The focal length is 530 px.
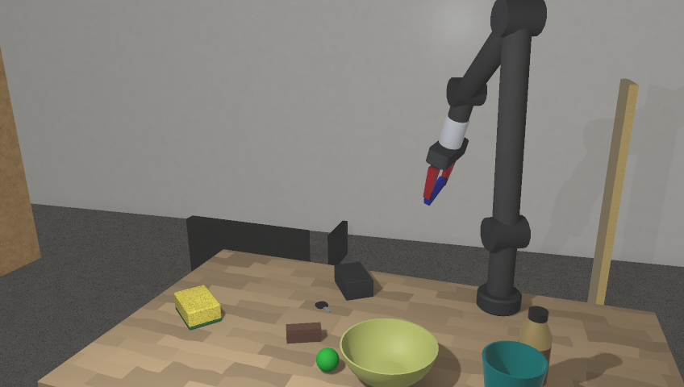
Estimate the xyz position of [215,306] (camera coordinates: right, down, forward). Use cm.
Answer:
(-25.0, 22.5, 104.3)

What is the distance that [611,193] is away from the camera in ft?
7.629

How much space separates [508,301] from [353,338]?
34.5 cm

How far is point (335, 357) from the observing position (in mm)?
888

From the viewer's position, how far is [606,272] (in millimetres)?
2386

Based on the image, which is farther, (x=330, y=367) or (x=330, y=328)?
(x=330, y=328)

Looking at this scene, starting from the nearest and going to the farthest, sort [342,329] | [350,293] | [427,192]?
[342,329]
[350,293]
[427,192]

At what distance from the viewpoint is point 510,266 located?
3.463 ft

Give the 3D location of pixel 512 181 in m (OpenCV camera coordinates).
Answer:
(0.326, -0.022, 1.006)

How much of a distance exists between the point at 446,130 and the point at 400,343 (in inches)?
22.80

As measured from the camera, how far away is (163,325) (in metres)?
1.046

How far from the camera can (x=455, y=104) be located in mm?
1238

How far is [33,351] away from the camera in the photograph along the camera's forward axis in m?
2.401

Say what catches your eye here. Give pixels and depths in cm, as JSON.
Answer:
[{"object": "block", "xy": [303, 333], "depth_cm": 97.9}, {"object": "box", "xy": [353, 280], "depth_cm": 113.1}, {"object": "sponge", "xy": [198, 307], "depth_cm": 103.6}, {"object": "ball", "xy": [327, 359], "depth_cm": 88.1}]

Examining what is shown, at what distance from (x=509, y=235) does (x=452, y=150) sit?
0.356 m

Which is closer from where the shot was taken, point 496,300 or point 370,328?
point 370,328

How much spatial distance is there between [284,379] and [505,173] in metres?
0.552

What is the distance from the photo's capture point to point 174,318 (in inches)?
42.09
